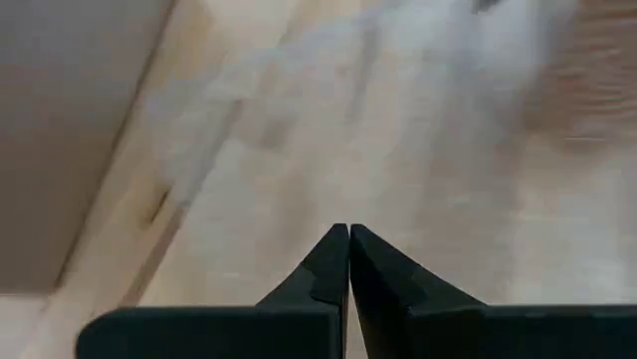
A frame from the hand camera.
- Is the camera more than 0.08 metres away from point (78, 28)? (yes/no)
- Yes
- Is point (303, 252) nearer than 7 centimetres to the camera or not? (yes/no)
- No
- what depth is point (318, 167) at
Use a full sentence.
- The distance from the camera to point (318, 167) is 18.5 centimetres.
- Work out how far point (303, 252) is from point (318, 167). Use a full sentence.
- As the crow flies, point (303, 252) to point (318, 167) is 5.0 centimetres.
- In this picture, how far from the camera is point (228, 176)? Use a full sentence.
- The z-distance from the camera to point (228, 176) is 18.5 centimetres.
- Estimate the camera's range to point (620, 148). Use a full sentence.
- Looking through the camera, point (620, 148) is about 18.2 centimetres away.
